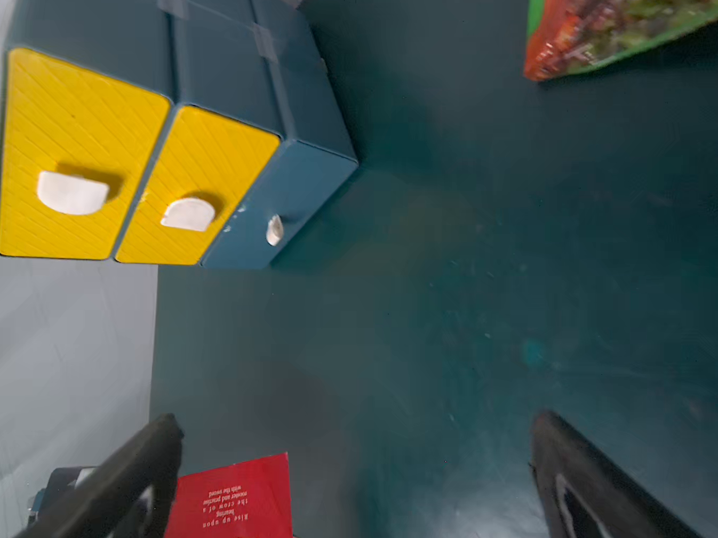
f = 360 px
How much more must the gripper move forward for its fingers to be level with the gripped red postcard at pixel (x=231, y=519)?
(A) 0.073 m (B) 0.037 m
(A)
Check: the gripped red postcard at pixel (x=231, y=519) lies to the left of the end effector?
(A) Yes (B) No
(A)
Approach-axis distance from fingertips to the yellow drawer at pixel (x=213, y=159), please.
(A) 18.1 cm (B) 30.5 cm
(A)
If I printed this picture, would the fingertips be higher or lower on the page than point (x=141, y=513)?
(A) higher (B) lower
(A)
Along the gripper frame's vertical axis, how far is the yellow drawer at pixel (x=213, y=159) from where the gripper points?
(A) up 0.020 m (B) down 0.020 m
(A)
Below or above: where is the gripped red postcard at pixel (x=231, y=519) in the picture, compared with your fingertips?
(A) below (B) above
(A)
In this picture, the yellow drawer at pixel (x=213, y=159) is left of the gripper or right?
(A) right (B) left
(B)
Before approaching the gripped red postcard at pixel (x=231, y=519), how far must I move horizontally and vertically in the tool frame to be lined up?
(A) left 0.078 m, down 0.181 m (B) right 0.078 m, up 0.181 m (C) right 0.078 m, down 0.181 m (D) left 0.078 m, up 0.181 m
(A)
